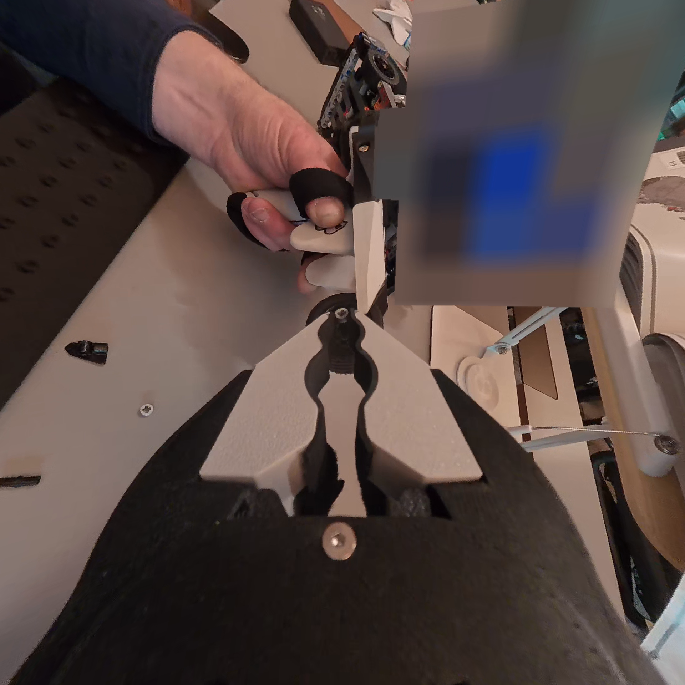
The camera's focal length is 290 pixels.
**For the spot at (130, 176) and the spot at (634, 420), whose distance to the camera is larger?**
spot at (130, 176)

**If you measured straight from the spot at (559, 426) to the spot at (157, 630) with a ruler, what would you get in cm?**
56.4

**The spot at (215, 251) closer than 10 cm to the lens?**
No

**Determine the distance from the spot at (634, 420) to the spot at (215, 251). (Unit: cm)**
35.0

